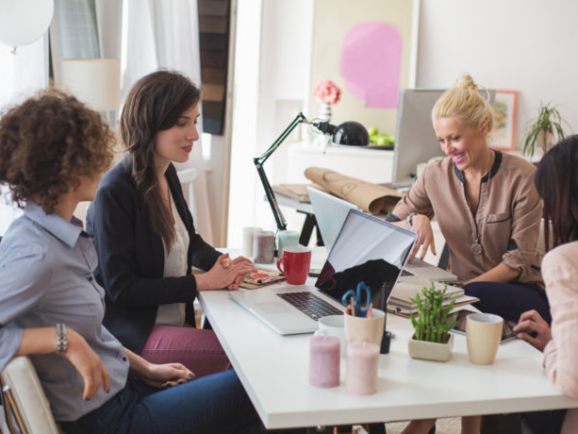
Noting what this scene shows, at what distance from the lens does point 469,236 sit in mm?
2343

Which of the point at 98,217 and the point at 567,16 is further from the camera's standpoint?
the point at 567,16

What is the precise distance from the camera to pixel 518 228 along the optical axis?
223 centimetres

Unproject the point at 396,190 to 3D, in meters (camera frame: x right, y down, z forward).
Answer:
(0.50, -0.13, 3.18)

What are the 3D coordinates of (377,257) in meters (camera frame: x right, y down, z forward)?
(0.22, 0.10, 1.72)

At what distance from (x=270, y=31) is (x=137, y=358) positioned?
4028mm

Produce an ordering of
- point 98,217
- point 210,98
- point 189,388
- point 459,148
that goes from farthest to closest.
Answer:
point 210,98
point 459,148
point 98,217
point 189,388

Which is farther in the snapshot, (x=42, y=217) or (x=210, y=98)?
(x=210, y=98)

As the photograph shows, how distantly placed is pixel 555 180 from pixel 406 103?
1766mm

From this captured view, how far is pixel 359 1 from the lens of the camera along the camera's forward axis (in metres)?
5.14

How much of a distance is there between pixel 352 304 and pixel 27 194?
667 mm

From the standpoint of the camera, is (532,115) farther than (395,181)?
Yes

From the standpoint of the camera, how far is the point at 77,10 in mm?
3370

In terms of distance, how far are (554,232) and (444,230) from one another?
3.23 ft

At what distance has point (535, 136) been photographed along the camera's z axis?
4935 millimetres

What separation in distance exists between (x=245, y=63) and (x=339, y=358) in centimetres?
435

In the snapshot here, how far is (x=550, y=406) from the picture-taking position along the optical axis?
1.28 m

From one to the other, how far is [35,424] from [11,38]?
1.57m

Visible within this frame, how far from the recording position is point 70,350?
1254mm

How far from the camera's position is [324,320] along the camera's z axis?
1.43 meters

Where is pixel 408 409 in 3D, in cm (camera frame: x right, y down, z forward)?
(21, 34, 120)

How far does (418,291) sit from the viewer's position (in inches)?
71.9

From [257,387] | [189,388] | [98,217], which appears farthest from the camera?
[98,217]
